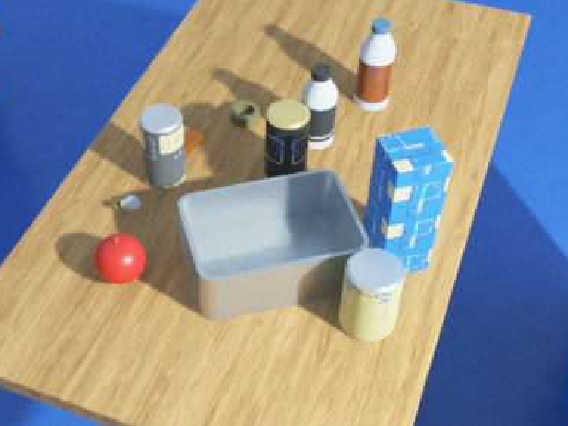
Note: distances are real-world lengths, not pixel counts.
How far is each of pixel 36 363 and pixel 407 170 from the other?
1.764 ft

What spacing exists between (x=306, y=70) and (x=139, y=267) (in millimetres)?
555

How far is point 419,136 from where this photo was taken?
3.765ft

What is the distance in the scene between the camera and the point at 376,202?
1194mm

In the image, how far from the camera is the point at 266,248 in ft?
4.199

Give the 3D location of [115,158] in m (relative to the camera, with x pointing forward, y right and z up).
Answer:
(1.405, -0.271, 0.088)

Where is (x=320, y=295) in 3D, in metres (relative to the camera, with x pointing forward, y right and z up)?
(1.215, 0.050, -0.113)

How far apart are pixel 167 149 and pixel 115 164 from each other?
13.7 cm

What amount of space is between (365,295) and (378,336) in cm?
8.9

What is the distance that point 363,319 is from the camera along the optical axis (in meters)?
1.140

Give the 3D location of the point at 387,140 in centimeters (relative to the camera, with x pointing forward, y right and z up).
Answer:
(114.0, 13.0, 9.2)

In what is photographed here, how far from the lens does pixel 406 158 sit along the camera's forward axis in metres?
1.118

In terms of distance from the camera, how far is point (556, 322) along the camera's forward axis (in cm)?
212.7

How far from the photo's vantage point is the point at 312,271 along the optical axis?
117.1cm

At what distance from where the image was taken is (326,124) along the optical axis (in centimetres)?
140.3

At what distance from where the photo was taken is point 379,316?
113.4 centimetres
